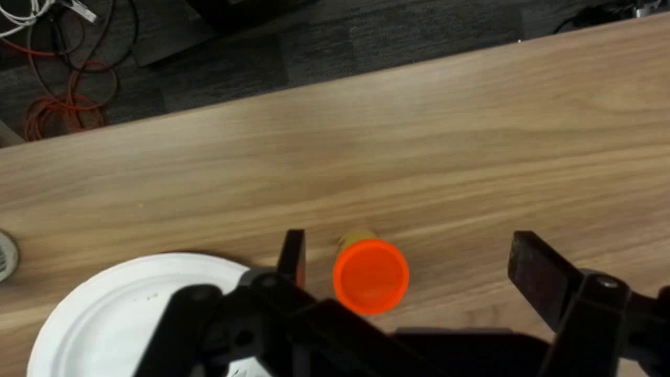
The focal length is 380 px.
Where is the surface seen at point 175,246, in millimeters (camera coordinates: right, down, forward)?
(-124, 43, 295)

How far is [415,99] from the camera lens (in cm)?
29.1

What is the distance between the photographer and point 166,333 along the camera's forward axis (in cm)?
9.2

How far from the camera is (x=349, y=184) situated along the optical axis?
298mm

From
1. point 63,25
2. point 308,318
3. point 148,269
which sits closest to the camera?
point 308,318

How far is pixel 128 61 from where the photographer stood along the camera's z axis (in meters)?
1.280

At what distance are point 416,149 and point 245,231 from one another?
0.484ft

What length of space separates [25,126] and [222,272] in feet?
4.643

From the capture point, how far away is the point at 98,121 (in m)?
1.309

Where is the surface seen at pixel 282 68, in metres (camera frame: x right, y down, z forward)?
(-0.188, -0.425, 1.333)

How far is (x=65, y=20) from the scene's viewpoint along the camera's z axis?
1.239 m

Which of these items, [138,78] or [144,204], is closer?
[144,204]

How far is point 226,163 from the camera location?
28.7 centimetres

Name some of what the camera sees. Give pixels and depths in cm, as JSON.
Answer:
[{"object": "orange-lidded tub", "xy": [371, 276], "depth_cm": 25.6}]

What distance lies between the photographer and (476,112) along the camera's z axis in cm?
29.6

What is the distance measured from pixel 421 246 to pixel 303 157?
0.393 feet

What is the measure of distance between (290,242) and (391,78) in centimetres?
18.5

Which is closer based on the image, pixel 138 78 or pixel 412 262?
pixel 412 262
